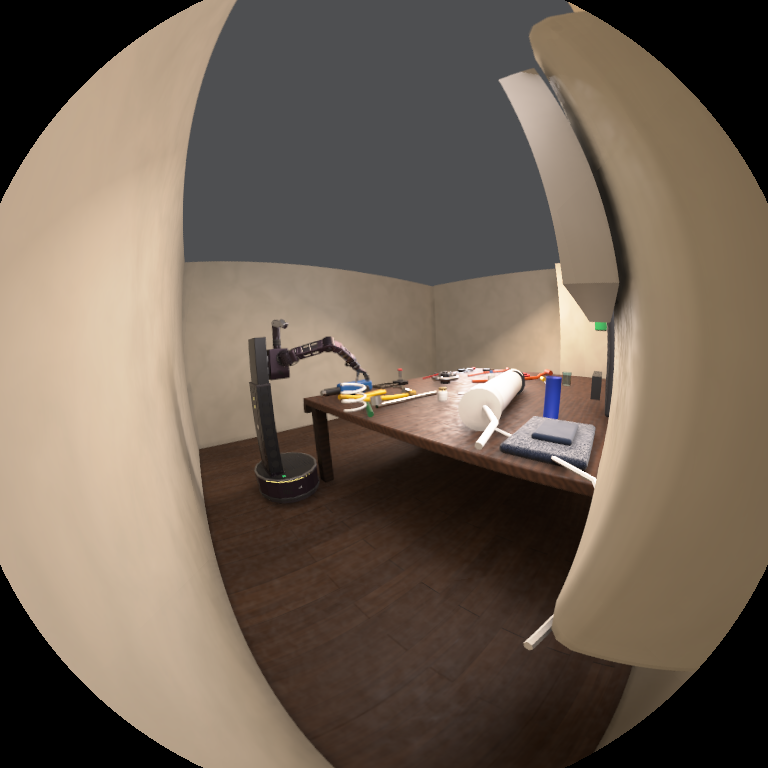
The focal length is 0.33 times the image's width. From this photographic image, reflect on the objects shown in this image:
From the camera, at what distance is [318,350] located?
5.376 ft

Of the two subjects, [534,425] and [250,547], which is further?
[250,547]

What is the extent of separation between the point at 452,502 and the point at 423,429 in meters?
0.91

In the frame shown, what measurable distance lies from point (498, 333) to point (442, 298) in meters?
1.48

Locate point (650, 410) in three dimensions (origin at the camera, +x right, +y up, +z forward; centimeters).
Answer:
(17.4, -1.7, 10.1)

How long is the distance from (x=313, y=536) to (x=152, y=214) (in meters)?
1.84

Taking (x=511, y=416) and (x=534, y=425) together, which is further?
(x=511, y=416)

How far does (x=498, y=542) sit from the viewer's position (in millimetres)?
1216

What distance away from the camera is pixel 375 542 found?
4.392ft

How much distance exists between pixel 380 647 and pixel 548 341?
14.486 ft

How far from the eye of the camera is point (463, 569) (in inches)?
41.71

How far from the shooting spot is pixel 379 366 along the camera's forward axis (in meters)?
4.53

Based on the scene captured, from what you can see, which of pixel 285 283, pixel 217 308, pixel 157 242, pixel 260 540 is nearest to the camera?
pixel 157 242

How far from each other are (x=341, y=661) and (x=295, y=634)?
24.0cm

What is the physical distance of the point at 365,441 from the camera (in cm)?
302.7

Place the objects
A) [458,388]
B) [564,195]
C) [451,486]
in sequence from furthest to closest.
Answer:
1. [458,388]
2. [451,486]
3. [564,195]

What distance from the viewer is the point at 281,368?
67.99 inches

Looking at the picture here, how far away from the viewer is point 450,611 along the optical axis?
0.80 meters

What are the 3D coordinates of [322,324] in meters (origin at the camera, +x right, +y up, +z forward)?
(-0.927, 0.897, 3.713)

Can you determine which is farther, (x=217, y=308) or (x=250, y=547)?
(x=217, y=308)

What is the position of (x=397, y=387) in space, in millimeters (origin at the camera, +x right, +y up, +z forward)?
(118, -31, 2235)

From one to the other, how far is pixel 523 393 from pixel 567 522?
3.403 ft

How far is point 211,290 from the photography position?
257.8 centimetres
